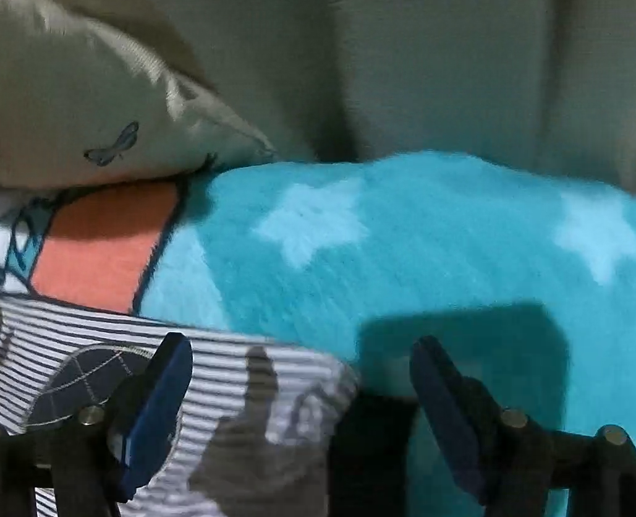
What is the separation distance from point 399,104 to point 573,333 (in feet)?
0.436

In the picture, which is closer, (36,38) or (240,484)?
(36,38)

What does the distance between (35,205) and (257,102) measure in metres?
0.242

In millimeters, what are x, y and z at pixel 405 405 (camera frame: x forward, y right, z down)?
(146, 37, 61)

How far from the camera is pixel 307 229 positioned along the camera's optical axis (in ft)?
0.614

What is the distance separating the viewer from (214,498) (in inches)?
5.20

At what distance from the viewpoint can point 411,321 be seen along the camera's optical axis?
159mm

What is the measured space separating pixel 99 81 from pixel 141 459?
145 mm

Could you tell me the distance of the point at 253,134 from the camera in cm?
20.3

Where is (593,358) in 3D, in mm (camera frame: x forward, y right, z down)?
(130, 121, 46)

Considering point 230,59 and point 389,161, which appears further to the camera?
point 389,161

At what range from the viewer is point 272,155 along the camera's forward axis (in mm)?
216

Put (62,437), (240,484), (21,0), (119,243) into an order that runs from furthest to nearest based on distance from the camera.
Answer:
(119,243) → (240,484) → (21,0) → (62,437)

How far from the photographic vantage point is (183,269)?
0.198m

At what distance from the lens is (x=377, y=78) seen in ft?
0.512

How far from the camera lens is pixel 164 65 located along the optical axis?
15.5 cm

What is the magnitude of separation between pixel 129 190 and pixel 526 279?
244mm

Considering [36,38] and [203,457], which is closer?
[36,38]

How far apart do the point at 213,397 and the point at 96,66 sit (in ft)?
0.504

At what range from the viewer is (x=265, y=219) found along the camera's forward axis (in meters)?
0.196

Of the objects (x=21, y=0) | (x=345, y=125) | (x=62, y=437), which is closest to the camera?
(x=62, y=437)

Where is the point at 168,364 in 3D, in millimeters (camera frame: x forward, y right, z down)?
(91, -38, 28)

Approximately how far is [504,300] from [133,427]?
0.482ft
